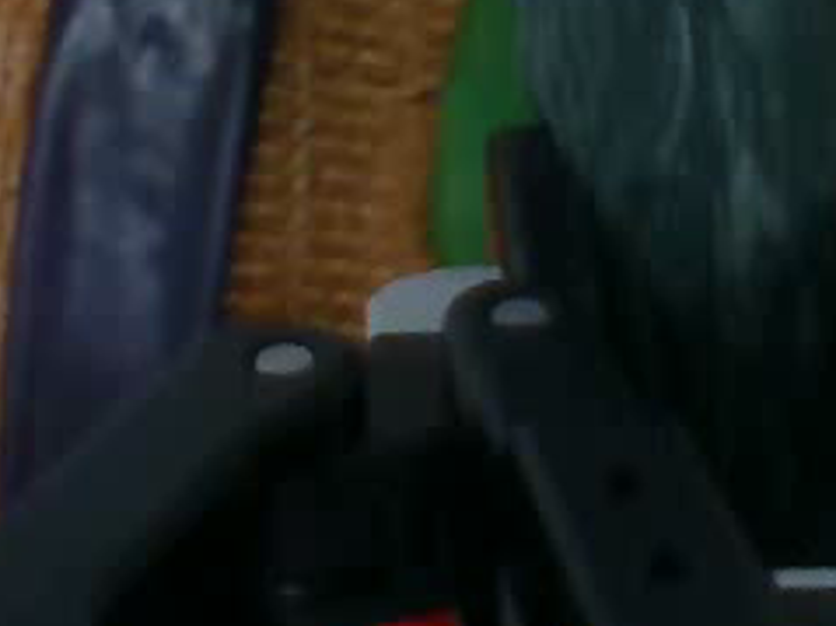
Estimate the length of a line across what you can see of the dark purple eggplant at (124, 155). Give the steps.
Actual size ≈ 3.5 cm
Endpoints: (30, 138), (246, 178)
Size in the image = √((246 − 30)² + (178 − 138)²) = 220 px
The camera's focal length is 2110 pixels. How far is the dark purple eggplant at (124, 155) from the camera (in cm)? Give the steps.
Depth = focal length × actual size / size in the image = 2110 × 3.5 / 220 = 33.6 cm
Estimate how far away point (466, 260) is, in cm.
29.1
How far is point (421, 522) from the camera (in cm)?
14.7
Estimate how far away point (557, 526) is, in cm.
11.5
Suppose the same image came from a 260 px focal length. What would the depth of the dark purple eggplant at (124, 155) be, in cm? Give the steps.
Depth = focal length × actual size / size in the image = 260 × 3.5 / 220 = 4.1 cm
